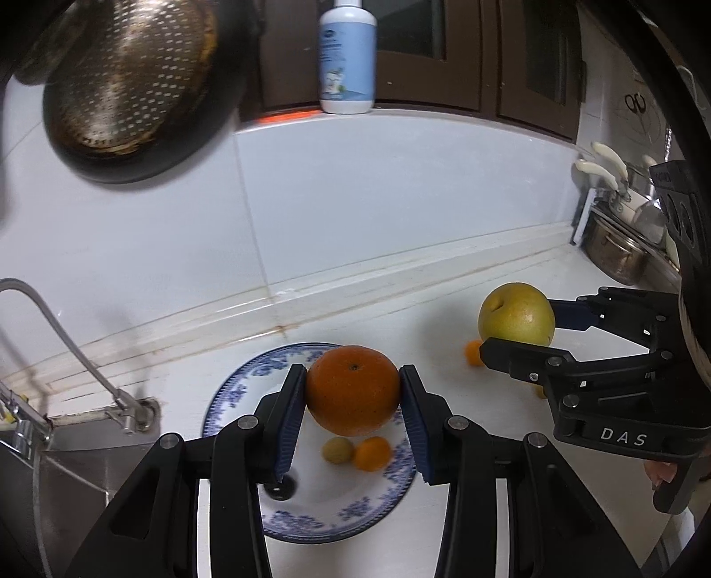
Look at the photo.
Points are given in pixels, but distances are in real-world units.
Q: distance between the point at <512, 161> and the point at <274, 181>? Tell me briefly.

Somewhere around 344 mm.

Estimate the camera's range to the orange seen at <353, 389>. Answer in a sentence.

It's 95 mm away.

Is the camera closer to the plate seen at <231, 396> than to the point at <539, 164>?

Yes

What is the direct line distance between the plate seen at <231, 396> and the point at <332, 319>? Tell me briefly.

Best guess: 161 mm.

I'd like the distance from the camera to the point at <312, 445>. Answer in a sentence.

The camera is 224 mm from the point at <312, 445>.

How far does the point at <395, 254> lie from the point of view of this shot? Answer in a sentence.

It's 358 mm away.

